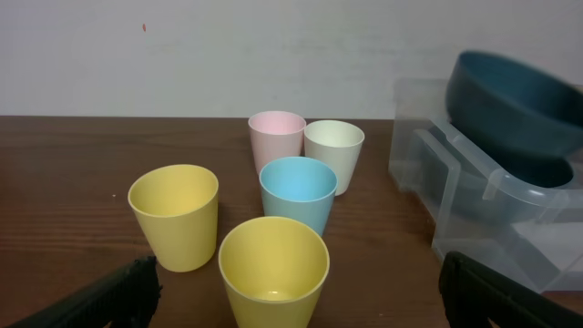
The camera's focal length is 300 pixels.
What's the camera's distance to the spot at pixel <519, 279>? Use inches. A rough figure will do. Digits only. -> 11
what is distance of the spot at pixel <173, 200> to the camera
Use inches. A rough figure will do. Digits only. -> 12
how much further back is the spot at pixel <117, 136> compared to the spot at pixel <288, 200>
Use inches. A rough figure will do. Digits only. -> 10
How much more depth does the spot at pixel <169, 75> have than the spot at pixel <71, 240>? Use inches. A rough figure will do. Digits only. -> 9
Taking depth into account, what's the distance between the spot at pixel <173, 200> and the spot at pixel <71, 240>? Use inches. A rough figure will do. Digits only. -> 5
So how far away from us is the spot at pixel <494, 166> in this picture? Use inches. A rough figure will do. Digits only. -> 9
